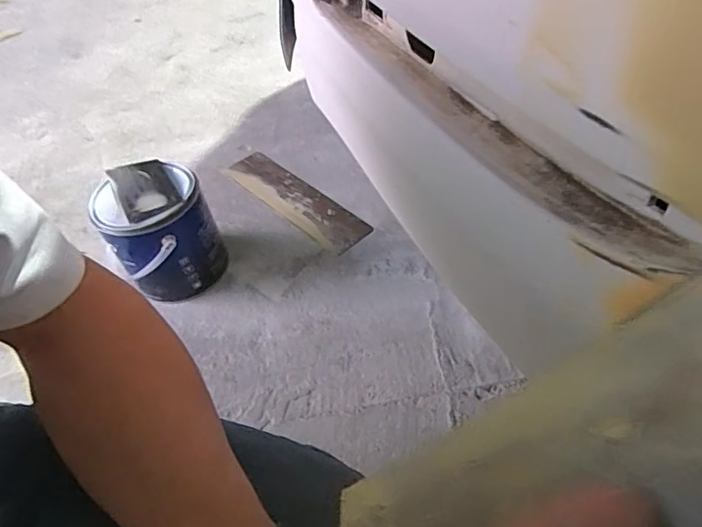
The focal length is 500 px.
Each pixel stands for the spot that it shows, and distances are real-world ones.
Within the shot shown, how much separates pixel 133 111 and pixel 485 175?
1.205 m

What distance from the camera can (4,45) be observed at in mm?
1477

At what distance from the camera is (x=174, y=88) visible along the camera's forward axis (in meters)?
1.249

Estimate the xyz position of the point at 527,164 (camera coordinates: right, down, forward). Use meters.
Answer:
(0.062, -0.035, 0.173)

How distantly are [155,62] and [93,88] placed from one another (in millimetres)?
163

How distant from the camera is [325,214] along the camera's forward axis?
912 millimetres

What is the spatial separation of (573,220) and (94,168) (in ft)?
3.588

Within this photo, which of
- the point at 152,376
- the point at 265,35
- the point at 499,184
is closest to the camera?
the point at 499,184

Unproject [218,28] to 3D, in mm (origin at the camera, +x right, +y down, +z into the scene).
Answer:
(-367, -660, 1450)

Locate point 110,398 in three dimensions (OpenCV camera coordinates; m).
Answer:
(-0.141, 0.080, 0.311)

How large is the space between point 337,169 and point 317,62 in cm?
67.9

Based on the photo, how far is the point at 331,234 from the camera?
0.878 m

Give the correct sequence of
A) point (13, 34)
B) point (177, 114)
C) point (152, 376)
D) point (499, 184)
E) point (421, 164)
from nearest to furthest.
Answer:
point (499, 184) < point (421, 164) < point (152, 376) < point (177, 114) < point (13, 34)

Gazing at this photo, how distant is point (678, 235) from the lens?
5.25 inches

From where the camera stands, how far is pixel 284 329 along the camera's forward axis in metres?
0.758

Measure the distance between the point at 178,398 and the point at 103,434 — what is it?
0.143 feet

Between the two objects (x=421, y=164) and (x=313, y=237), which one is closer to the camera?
(x=421, y=164)

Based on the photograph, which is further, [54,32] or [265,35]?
[54,32]

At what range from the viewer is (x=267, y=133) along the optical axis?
3.588ft

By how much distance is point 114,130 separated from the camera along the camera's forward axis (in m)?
1.149

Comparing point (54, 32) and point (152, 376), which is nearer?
point (152, 376)

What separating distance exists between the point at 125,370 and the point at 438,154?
0.766 ft

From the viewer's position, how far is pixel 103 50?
141.9cm
